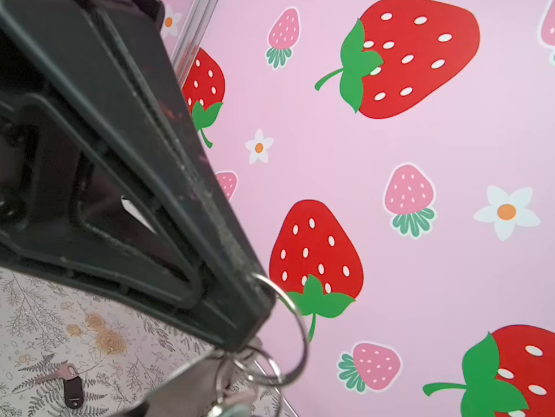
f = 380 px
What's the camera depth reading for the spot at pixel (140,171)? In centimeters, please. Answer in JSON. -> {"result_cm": 7.3}
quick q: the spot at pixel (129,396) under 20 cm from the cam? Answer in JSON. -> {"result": false}
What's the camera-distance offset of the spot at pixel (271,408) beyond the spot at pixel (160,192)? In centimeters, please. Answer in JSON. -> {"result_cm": 53.4}
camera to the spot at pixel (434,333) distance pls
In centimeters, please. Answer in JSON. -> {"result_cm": 56.8}
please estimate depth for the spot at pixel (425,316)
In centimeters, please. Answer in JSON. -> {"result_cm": 57.6}
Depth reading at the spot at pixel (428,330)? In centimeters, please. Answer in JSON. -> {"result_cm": 57.3}
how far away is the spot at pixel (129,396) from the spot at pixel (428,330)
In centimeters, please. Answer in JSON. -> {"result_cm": 41.6}
